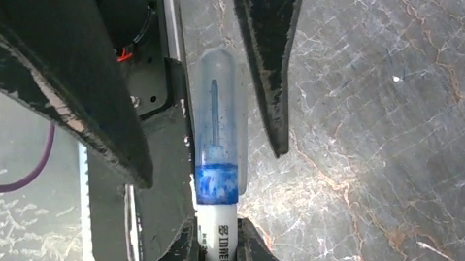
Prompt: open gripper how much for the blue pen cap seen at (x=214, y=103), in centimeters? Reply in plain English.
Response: It measures about 1.2 cm.

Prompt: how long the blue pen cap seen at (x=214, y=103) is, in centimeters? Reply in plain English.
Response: It's 4.3 cm long.

